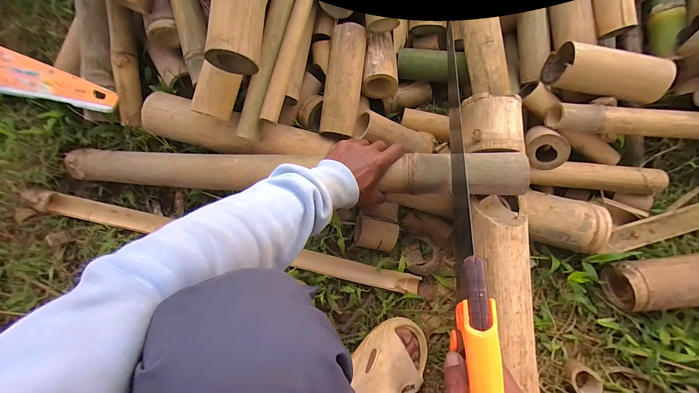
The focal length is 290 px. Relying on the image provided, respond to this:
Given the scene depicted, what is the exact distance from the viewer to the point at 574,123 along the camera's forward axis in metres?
0.495

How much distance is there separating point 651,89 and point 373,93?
452 mm

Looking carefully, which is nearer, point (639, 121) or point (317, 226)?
point (317, 226)

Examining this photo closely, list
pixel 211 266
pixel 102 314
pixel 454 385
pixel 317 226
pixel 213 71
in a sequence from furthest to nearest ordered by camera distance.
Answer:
pixel 213 71 → pixel 317 226 → pixel 454 385 → pixel 211 266 → pixel 102 314

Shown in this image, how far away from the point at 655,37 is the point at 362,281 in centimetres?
70.4

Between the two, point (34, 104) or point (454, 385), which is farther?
point (34, 104)

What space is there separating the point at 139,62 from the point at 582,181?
0.854 metres

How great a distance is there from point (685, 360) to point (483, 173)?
1.599ft

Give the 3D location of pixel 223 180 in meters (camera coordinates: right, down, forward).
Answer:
(-0.208, -0.027, 0.487)

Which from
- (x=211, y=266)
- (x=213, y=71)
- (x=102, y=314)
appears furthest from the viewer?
(x=213, y=71)

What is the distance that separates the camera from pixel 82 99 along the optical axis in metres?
0.532

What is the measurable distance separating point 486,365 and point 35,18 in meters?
0.995

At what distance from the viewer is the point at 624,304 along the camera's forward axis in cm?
52.6

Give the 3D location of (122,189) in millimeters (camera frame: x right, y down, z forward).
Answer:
(-429, -13, 555)

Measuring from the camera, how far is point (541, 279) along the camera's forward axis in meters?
0.544

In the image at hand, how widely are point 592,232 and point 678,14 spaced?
0.415m

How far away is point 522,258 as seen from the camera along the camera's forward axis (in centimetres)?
41.1

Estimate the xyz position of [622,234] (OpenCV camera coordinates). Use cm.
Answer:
(50.9, 7.1, 54.9)

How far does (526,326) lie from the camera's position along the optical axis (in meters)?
0.398

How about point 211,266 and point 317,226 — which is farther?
point 317,226

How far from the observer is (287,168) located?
1.240 feet

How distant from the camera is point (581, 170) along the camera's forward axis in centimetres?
52.3

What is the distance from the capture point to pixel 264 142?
1.692 feet
